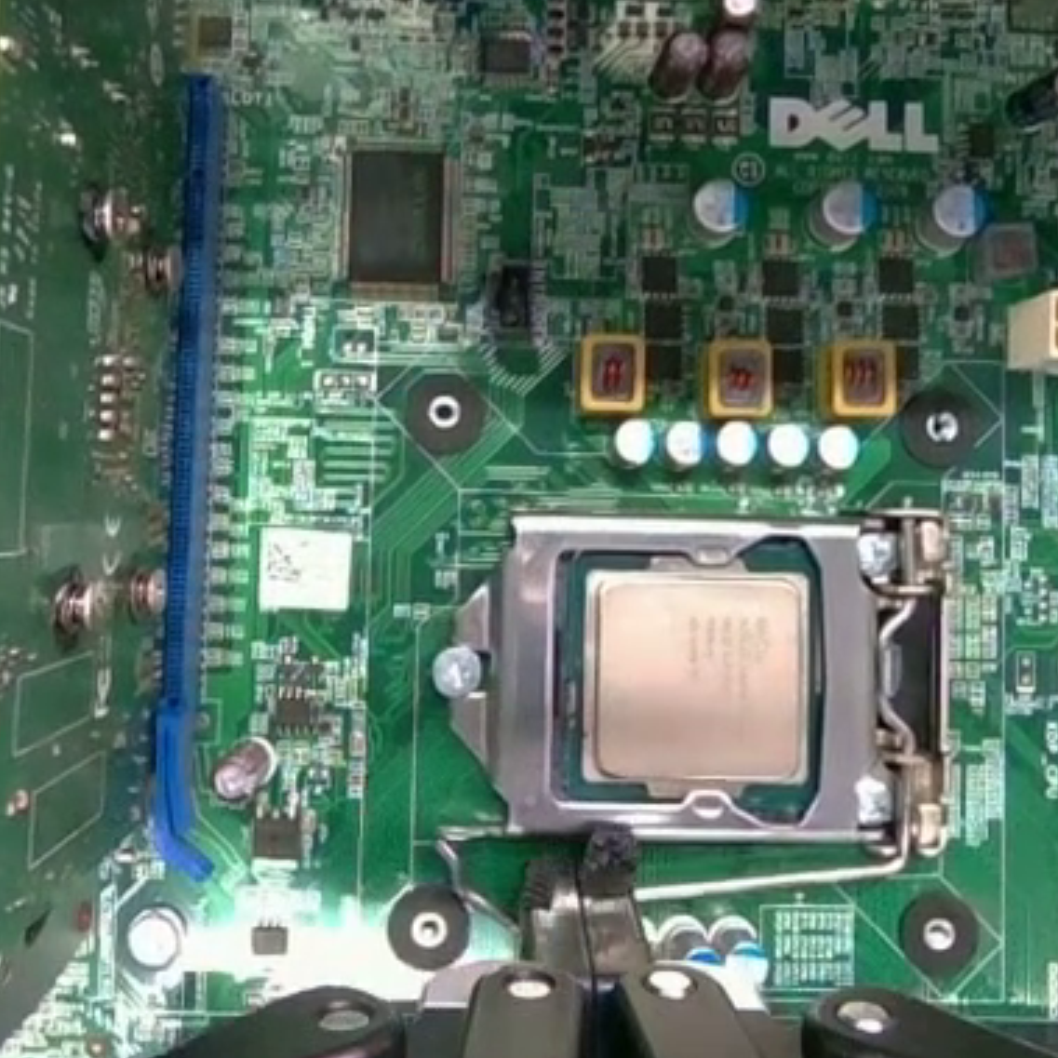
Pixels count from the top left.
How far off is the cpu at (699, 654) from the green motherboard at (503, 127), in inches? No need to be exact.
3in.

